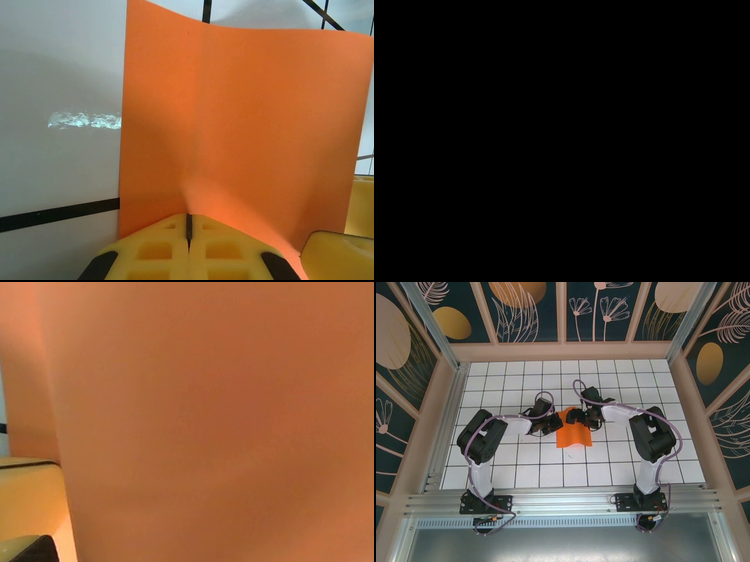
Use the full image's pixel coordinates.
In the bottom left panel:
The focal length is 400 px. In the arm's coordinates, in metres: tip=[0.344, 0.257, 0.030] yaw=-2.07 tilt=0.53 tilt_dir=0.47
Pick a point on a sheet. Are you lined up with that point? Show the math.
Sheet: pixel (246, 362)
Spot straight below the gripper: (262, 522)
Error right in the image ≈ -0.002 m
Error up in the image ≈ 0.043 m
Image right, in the arm's axes = (cos(yaw), sin(yaw)) = (cos(-2.07), sin(-2.07)) = (-0.479, -0.878)
Image up, in the arm's axes = (-sin(yaw), cos(yaw)) = (0.878, -0.479)
Move = error right × image right + error up × image up = -0.002 × (-0.479, -0.878) + 0.043 × (0.878, -0.479) = (0.039, -0.019) m
Target = tip + move = (0.344, 0.257) + (0.039, -0.019) = (0.383, 0.238) m
Distance to move = √(0.039² + (-0.019)²) = 0.043 m
Lined up (within 0.02 m)? 0.043 ≥ 0.02, so no
